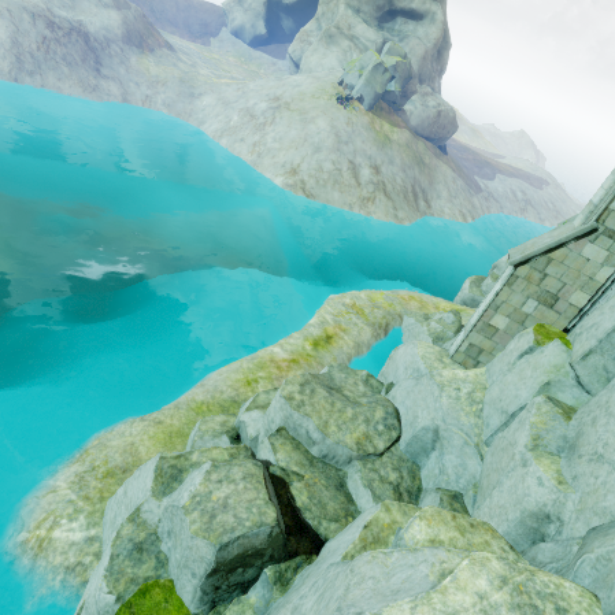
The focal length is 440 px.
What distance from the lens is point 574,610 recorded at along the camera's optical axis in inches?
196

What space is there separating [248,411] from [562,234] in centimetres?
1016

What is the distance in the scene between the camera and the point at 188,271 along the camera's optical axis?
25.6 meters

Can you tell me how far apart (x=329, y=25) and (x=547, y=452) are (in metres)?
46.3

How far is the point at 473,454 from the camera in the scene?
10319 mm

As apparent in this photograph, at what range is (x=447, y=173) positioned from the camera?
46868 millimetres

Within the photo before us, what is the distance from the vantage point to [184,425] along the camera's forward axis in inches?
569

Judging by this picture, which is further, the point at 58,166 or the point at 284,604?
the point at 58,166

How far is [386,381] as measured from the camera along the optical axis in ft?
48.4

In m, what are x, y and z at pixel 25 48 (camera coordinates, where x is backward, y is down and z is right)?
(-32.74, -19.28, -20.90)

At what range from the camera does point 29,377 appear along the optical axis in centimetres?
1718

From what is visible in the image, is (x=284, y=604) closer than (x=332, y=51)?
Yes

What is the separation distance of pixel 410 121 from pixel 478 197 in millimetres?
14418

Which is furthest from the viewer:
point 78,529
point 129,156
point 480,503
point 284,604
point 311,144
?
point 311,144

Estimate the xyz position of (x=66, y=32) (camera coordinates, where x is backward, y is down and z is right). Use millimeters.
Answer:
(-34840, -21913, -19087)

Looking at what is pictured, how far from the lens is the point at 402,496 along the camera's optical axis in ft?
33.7

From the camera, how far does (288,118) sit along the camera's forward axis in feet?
123

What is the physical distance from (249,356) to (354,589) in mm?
13404

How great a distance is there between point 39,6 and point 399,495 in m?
43.1

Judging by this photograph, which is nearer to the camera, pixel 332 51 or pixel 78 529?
pixel 78 529

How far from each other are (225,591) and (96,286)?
21.1 meters

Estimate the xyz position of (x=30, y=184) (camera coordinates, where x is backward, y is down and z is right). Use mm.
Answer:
(-29596, -8257, -18352)

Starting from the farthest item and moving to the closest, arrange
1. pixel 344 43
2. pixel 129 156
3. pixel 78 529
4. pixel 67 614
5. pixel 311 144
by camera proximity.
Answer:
pixel 344 43 → pixel 311 144 → pixel 129 156 → pixel 78 529 → pixel 67 614
